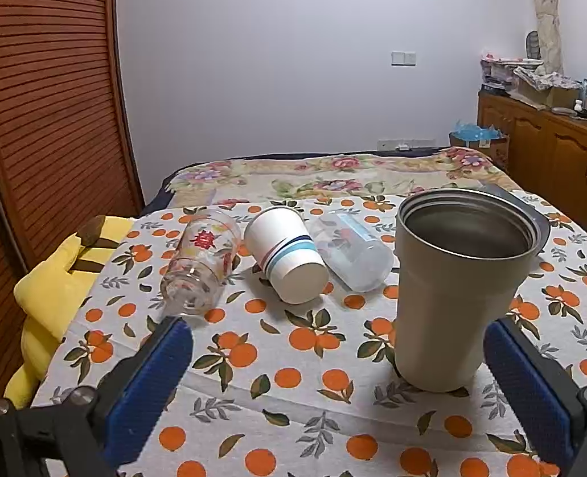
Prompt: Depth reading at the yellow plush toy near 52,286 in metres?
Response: 0.48 metres

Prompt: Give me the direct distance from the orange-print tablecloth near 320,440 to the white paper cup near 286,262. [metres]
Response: 0.16 metres

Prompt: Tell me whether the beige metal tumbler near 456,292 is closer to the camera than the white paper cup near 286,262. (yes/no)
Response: Yes

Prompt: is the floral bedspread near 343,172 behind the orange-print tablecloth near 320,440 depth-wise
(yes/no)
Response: Yes

